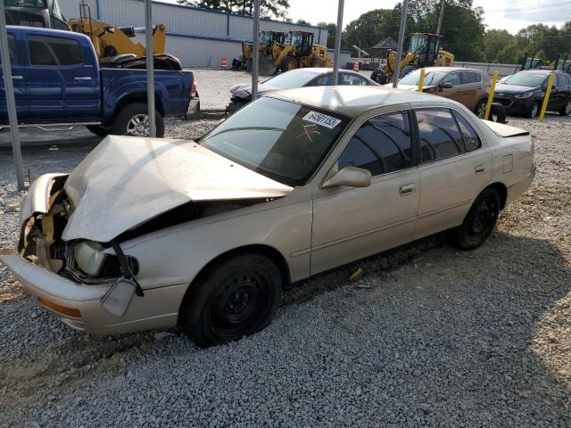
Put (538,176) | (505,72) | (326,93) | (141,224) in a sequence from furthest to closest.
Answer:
(505,72) → (538,176) → (326,93) → (141,224)

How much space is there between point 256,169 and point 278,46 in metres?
27.8

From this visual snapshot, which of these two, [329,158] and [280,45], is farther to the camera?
[280,45]

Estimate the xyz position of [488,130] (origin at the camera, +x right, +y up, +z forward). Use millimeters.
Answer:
(2060, 847, 4629)

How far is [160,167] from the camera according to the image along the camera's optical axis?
316 centimetres

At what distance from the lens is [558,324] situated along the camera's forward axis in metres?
3.53

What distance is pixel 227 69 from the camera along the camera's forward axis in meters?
34.9

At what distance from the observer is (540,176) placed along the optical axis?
25.7ft

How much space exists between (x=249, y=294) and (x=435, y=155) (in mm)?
2120

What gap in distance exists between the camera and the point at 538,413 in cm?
263

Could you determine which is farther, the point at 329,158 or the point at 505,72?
the point at 505,72

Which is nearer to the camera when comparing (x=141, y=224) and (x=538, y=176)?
(x=141, y=224)

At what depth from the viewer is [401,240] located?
392 centimetres

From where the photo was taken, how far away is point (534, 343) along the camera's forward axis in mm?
3264

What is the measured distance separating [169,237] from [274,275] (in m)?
0.81

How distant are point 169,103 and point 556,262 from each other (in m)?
6.70

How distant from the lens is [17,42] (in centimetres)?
703

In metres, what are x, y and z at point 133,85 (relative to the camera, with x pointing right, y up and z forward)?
(-2.65, 2.24, 7.93)

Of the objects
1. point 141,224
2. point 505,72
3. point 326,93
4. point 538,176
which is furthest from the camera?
point 505,72

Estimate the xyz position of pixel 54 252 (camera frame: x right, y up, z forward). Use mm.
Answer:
(-1495, -252, 2957)

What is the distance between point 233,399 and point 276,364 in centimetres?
40

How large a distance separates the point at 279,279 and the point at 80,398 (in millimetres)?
1381

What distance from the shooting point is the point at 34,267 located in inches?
107
